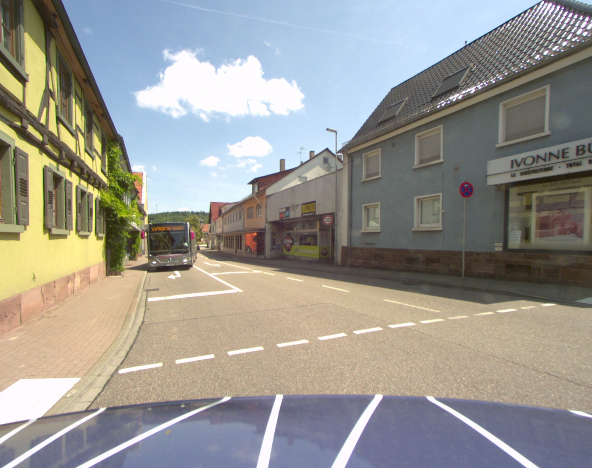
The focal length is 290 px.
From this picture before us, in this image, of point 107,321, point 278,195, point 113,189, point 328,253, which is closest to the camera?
point 107,321

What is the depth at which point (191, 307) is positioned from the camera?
300 inches

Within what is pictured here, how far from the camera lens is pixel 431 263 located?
1259 centimetres

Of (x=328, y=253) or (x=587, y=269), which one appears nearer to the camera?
(x=587, y=269)

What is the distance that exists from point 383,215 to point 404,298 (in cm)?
700

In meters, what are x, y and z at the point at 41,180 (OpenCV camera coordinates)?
(-5.59, -1.16, 6.21)

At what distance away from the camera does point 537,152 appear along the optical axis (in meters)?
9.36

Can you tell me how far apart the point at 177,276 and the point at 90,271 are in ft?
16.5

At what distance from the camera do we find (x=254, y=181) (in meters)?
32.8

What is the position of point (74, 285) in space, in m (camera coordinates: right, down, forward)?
(-6.75, 1.58, 8.50)

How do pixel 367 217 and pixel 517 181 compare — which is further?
pixel 367 217

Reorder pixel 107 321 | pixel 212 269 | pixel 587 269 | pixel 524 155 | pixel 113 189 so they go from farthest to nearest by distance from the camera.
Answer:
pixel 212 269 > pixel 113 189 > pixel 524 155 > pixel 587 269 > pixel 107 321

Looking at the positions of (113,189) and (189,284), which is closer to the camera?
(189,284)

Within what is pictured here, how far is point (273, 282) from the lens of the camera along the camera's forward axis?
38.8 ft

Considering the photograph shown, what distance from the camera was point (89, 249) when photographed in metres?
10.4

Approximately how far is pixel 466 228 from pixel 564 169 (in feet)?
11.0

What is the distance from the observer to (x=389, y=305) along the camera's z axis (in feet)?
24.6

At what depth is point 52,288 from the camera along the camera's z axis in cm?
672

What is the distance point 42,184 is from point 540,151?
1326cm

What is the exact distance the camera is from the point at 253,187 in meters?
34.9

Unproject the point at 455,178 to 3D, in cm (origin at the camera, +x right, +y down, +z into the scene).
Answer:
(596, -205, 1157)

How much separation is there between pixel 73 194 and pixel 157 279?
6663mm

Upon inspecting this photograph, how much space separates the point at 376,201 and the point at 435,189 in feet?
10.7
